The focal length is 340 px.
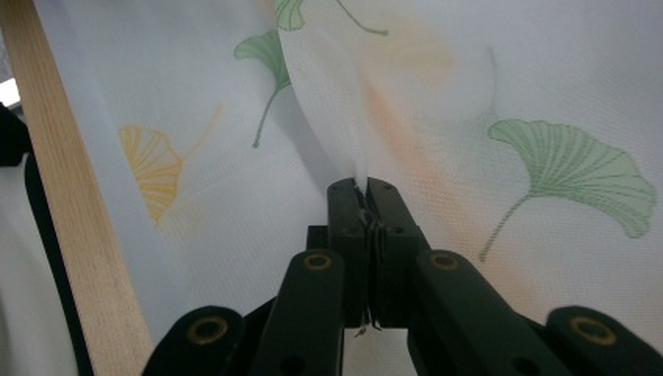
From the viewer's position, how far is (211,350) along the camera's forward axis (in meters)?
0.05

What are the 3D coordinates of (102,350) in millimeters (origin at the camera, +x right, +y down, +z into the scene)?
(-91, 65, 134)

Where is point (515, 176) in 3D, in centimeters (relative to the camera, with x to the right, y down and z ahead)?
(6.7, -0.4, 12.4)

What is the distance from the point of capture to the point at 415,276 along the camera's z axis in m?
0.07

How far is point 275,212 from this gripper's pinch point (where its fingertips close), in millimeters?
31

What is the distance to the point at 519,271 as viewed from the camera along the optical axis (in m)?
0.11

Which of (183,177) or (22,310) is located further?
(22,310)

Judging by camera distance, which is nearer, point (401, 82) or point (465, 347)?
point (465, 347)

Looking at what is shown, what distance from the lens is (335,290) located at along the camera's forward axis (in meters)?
0.06

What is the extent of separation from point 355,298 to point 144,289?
0.08 meters

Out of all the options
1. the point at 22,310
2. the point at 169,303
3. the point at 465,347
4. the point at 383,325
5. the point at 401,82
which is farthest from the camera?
the point at 22,310

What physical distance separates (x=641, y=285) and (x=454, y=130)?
0.08 metres

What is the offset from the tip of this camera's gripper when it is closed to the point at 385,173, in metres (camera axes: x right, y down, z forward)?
(0.011, -0.012, 0.012)

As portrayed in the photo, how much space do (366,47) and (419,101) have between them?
0.03 meters

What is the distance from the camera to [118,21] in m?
0.16

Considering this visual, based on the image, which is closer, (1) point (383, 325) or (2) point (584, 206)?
(1) point (383, 325)

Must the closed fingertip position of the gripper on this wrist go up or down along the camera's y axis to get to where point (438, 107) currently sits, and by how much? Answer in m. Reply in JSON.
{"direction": "up", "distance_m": 0.038}

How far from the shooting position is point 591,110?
0.13m

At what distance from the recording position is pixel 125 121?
13.9 centimetres

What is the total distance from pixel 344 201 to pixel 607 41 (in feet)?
0.46

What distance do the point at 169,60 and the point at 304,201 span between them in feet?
0.29

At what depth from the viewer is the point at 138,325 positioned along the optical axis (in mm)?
133

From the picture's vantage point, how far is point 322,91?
0.394 ft

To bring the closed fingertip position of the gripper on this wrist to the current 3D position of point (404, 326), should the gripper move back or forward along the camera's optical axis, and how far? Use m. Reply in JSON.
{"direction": "back", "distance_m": 0.034}

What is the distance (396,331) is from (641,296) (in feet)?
0.28

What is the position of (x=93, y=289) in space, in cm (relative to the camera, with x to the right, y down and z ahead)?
(-10.0, 4.3, 14.2)

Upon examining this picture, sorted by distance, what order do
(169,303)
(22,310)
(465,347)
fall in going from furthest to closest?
(22,310) → (169,303) → (465,347)
